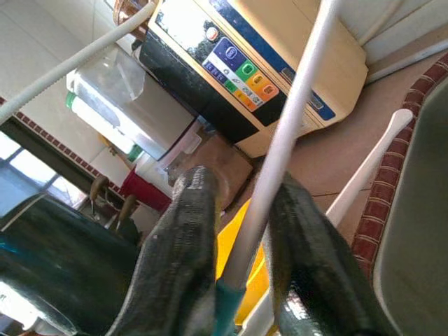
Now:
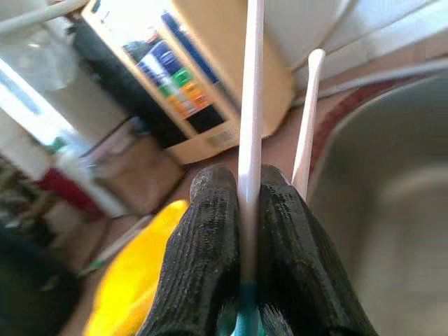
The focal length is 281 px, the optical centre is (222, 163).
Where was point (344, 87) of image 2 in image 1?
[432, 51]
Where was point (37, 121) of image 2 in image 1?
[117, 132]
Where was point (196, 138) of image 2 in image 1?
[263, 131]
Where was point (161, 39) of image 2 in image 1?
[222, 36]
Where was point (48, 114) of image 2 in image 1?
[125, 125]
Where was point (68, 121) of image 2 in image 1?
[143, 128]
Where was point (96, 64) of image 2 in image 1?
[163, 71]
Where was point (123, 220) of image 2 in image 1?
hidden
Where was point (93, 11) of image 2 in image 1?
[156, 22]
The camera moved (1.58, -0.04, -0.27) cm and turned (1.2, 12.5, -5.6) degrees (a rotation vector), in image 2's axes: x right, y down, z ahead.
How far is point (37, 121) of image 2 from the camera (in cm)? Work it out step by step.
Same point in image 1: (117, 132)
Lens distortion: small
Corrected for the turn = (117, 132) rotated by (-1.2, -12.5, 5.6) degrees = (44, 120)
Shift in x = 44 - 37 = 7 px, too small to triangulate
Depth by eye: about 51.9 cm
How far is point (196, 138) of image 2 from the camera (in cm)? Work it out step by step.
Same point in image 1: (263, 131)
Lens distortion: small
Corrected for the turn = (263, 131) rotated by (-1.2, -12.5, 5.6) degrees = (204, 138)
Shift in x = 204 - 196 = 8 px, too small to triangulate
Depth by eye: about 43.9 cm
